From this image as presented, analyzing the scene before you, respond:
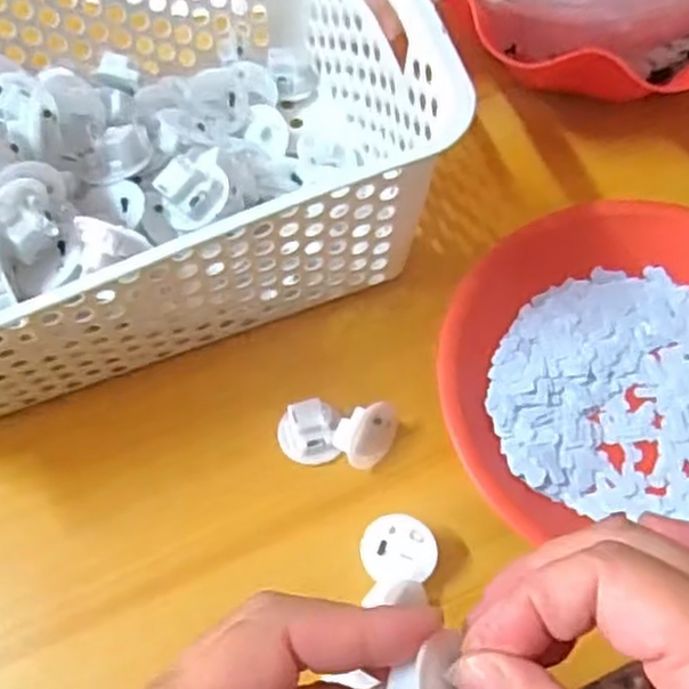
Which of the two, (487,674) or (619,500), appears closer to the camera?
(487,674)

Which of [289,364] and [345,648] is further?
[289,364]

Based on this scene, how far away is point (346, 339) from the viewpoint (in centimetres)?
42.4

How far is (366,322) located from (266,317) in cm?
5.3

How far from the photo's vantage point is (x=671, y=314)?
1.404 feet

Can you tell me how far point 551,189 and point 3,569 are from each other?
340 millimetres

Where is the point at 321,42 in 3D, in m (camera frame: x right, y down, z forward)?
(-0.014, -0.165, 0.475)

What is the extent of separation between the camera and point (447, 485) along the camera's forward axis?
38.7cm

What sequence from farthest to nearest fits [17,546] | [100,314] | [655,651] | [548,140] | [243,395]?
[548,140], [243,395], [17,546], [100,314], [655,651]

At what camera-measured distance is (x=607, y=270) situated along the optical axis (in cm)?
43.5

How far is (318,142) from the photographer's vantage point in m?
0.450

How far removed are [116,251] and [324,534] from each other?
16.2 cm

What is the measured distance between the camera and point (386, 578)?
351 mm

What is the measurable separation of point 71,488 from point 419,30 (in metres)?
0.258

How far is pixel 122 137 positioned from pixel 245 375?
0.410ft

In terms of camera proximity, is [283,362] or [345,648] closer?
[345,648]

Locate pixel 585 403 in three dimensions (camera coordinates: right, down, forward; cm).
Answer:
(11.6, 2.9, 40.1)

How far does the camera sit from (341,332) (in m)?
0.425

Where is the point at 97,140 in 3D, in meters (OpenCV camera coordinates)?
(-0.110, -0.089, 0.371)

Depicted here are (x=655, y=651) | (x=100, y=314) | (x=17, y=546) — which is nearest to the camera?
(x=655, y=651)

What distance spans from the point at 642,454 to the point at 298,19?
11.92 inches

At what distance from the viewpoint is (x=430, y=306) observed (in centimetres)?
42.7

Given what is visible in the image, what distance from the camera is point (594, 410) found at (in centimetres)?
40.1
